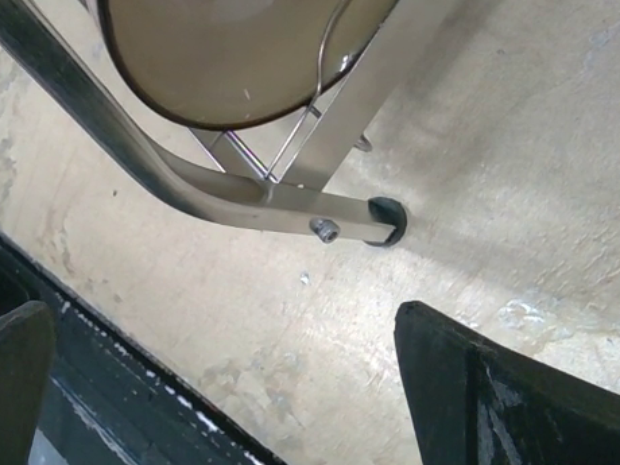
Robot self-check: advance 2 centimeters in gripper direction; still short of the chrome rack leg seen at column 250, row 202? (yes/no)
Yes.

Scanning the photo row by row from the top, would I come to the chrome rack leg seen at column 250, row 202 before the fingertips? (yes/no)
Yes.

